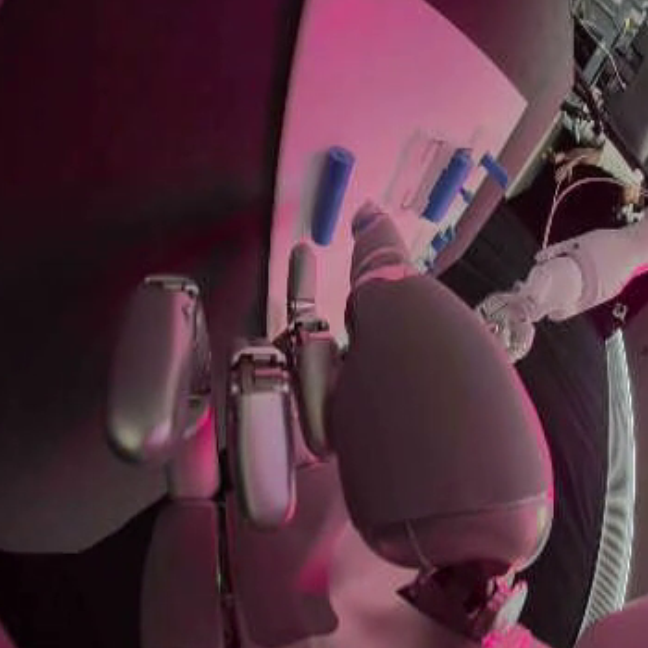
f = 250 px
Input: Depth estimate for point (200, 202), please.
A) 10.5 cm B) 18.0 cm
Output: A) 10.5 cm
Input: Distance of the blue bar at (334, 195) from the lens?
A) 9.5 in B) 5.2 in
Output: B) 5.2 in
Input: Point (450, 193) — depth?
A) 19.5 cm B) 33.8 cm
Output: A) 19.5 cm
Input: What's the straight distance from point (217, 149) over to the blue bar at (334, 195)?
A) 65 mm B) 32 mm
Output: A) 65 mm
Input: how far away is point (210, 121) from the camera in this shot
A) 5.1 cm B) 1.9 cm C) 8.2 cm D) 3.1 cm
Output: C) 8.2 cm
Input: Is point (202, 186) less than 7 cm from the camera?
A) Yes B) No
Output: B) No
